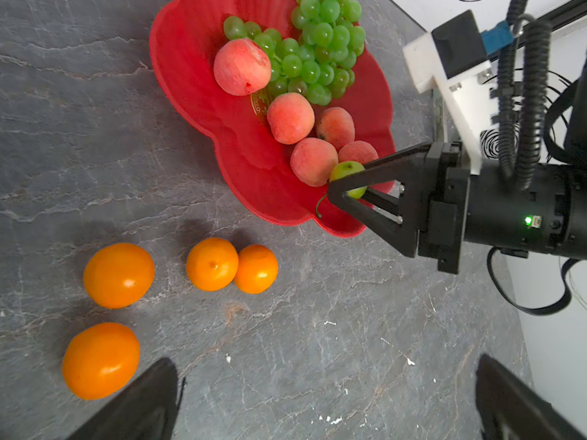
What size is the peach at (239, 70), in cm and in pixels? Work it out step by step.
Actual span ≈ 4.2 cm
Edge pixels: (222, 88), (261, 49)
Span in the image = √((261 - 222)² + (88 - 49)²) = 55 px
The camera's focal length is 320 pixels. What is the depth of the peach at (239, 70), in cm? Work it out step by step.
Depth = focal length × actual span / span in the image = 320 × 4.2 / 55 = 24.4 cm
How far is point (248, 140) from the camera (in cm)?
27.5
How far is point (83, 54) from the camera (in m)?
0.202
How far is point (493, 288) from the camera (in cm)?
58.5
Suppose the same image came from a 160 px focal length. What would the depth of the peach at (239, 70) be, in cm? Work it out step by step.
Depth = focal length × actual span / span in the image = 160 × 4.2 / 55 = 12.2 cm
